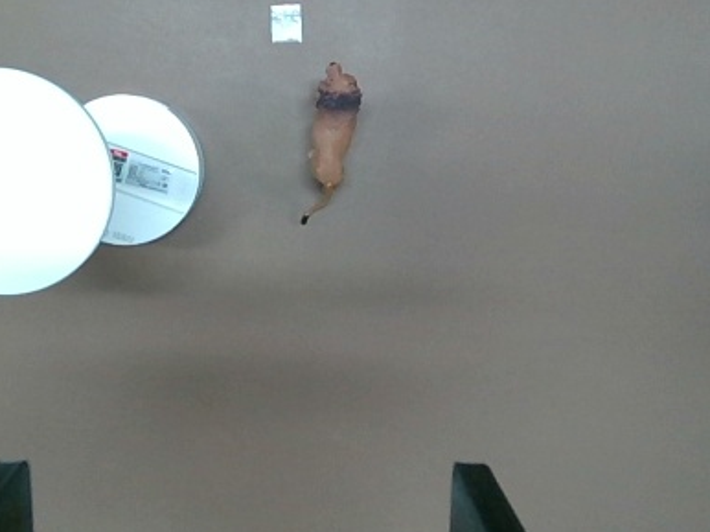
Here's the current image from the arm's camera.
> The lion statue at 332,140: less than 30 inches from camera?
Yes.
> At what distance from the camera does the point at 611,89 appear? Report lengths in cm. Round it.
It's about 60 centimeters away.
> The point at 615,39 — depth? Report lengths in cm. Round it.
Looks like 59 centimeters.
